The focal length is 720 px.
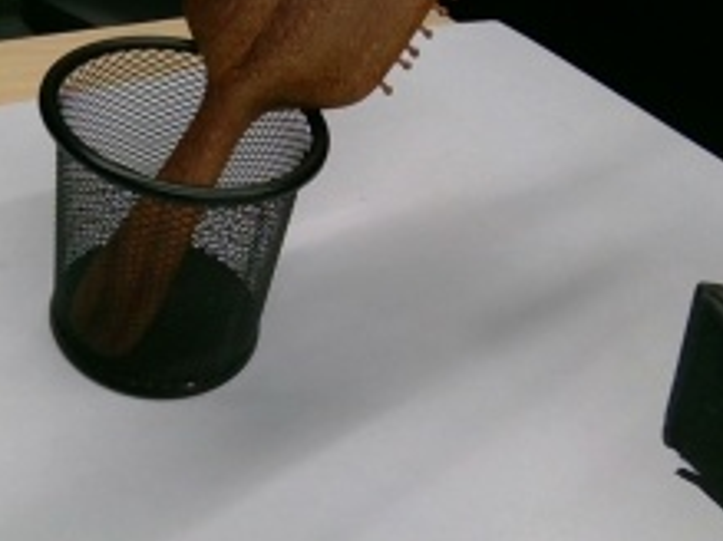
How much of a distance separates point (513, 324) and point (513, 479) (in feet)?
0.287

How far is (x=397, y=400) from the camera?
291mm

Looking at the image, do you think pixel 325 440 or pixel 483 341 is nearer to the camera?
pixel 325 440

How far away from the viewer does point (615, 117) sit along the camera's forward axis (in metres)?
0.550

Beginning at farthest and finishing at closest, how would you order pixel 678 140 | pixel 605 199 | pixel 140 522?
pixel 678 140, pixel 605 199, pixel 140 522

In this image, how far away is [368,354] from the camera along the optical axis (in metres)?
0.305

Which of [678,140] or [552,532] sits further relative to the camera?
[678,140]

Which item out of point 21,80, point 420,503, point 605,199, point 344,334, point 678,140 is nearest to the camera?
point 420,503

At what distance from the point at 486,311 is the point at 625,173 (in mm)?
197

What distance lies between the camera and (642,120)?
1.838 feet

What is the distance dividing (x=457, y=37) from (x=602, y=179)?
0.574ft

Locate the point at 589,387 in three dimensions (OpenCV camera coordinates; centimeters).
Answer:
(10.0, 5.3, 33.1)

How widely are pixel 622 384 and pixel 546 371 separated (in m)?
0.038

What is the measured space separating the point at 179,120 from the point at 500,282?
180 millimetres

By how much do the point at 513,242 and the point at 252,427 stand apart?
7.71 inches

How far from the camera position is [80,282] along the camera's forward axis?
9.04 inches

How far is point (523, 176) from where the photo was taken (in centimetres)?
45.0

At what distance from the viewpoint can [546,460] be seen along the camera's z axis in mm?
292

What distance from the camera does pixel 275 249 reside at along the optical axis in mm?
239

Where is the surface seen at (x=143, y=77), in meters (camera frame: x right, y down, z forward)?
(-0.078, -0.069, 0.252)

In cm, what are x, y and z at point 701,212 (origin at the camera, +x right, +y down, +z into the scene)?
(21.2, -3.5, 48.1)

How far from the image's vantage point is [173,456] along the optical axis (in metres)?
0.241
